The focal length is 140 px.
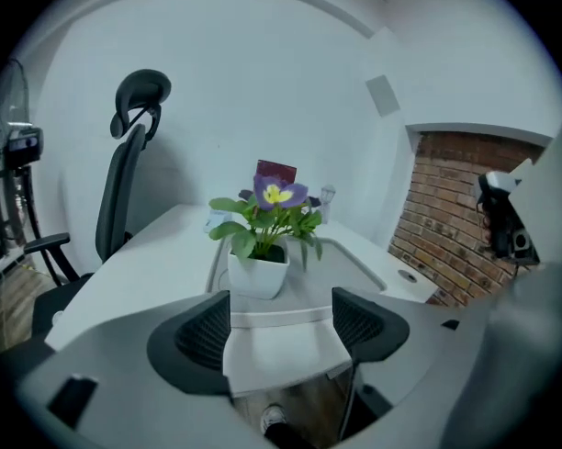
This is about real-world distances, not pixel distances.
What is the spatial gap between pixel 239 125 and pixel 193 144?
19.5 centimetres

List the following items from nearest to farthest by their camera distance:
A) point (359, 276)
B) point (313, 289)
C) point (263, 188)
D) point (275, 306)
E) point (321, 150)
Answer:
1. point (263, 188)
2. point (275, 306)
3. point (313, 289)
4. point (359, 276)
5. point (321, 150)

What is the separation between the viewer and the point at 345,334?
0.208ft

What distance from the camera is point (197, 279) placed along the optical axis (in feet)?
0.627

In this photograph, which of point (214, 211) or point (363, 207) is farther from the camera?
point (363, 207)

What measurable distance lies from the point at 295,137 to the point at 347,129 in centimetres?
30.4

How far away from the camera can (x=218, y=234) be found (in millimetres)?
136

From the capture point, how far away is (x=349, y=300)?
63 mm

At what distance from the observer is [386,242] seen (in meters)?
0.757

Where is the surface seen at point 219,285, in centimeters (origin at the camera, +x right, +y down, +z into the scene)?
(-8.2, 8.2, 17.0)

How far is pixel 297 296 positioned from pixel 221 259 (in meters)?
0.139

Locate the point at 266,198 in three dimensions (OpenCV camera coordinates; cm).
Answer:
(-1.2, -2.2, 11.8)

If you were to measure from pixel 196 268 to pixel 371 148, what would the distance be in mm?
966

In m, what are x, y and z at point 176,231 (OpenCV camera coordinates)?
(-0.266, 0.019, 0.306)

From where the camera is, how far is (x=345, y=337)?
63 millimetres

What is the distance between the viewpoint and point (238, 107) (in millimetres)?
438

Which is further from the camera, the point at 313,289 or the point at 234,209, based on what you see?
the point at 313,289

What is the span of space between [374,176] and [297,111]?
0.541 meters

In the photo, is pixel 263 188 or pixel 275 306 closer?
pixel 263 188

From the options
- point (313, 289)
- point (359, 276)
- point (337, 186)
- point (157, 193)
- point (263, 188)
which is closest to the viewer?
point (263, 188)

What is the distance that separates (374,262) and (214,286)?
412 millimetres

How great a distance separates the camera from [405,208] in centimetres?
67.0

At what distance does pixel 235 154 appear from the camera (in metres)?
0.506
